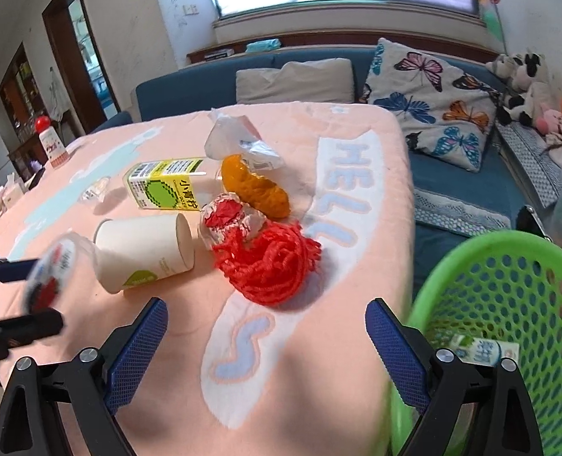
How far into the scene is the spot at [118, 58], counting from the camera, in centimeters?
About 139.5 cm.
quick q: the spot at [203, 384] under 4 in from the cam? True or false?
False.
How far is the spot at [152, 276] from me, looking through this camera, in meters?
About 0.202 m.
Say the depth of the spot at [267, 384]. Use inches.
About 6.0 in.
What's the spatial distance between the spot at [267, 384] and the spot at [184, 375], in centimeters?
About 6.2 cm.
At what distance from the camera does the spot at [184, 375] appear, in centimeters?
About 16.0 cm.
